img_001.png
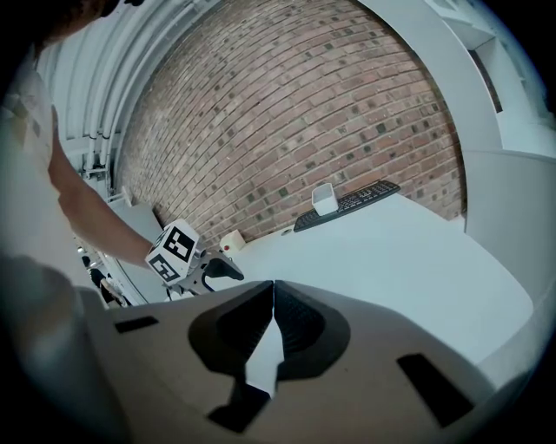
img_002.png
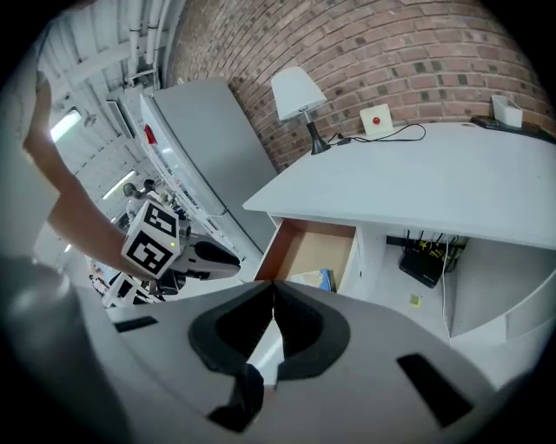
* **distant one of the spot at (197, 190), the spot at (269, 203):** The spot at (197, 190)
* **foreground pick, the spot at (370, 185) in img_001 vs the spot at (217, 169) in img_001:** The spot at (370, 185) in img_001
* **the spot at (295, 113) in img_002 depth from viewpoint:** 44.9 centimetres
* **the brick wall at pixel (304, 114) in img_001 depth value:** 48.9 centimetres
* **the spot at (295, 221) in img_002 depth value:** 51.0 centimetres
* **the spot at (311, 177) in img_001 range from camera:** 59.0 centimetres
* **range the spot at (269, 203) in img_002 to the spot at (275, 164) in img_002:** 79.3 centimetres
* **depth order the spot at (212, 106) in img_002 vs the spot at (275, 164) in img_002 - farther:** The spot at (275, 164) in img_002
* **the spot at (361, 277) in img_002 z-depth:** 36.1 centimetres
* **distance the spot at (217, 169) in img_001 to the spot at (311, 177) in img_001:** 52.8 centimetres
